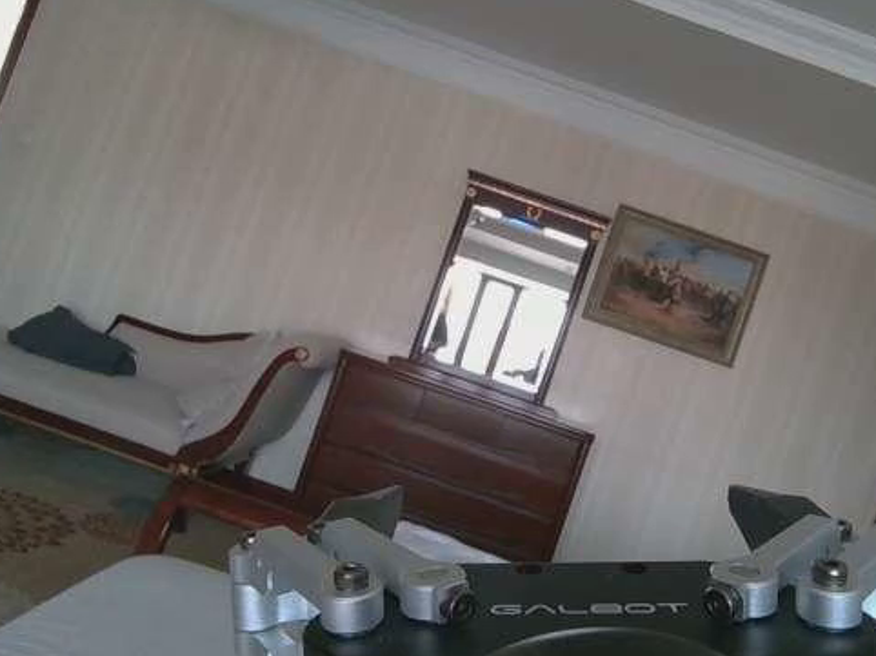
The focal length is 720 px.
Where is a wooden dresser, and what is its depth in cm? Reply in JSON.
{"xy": [442, 453], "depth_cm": 299.8}
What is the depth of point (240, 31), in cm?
346.2
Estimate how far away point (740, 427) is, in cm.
349.1
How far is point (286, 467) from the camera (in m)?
3.338
